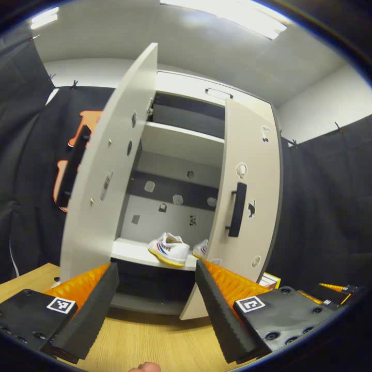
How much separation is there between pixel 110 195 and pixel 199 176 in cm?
54.6

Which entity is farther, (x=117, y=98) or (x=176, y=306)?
(x=176, y=306)

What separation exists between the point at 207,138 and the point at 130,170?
301 millimetres

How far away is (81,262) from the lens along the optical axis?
0.600ft

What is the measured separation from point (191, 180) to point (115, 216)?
0.48 metres

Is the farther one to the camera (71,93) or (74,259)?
(71,93)

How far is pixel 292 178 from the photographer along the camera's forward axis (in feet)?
3.37

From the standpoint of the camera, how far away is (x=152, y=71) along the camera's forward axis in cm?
36.5

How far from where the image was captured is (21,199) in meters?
0.68

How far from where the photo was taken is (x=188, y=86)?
0.58 m

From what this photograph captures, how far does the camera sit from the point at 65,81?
3.330ft

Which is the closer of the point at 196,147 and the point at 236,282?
the point at 236,282

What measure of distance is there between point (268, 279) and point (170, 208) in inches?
21.65

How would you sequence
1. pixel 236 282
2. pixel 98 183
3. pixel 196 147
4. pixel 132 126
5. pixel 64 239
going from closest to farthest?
pixel 236 282 → pixel 64 239 → pixel 98 183 → pixel 132 126 → pixel 196 147

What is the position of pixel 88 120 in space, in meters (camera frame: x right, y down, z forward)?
(-0.617, -0.504, 0.876)

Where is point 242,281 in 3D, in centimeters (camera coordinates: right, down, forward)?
(4.7, 8.0, 10.2)

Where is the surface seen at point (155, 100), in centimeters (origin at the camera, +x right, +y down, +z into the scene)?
(-11.4, -41.4, 61.3)

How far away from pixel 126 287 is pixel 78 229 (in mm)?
516

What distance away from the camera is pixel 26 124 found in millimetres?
689

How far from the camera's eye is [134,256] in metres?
0.44

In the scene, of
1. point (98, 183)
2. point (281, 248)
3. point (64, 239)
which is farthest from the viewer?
point (281, 248)

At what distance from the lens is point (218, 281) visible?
0.11m

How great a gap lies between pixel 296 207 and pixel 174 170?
946 millimetres
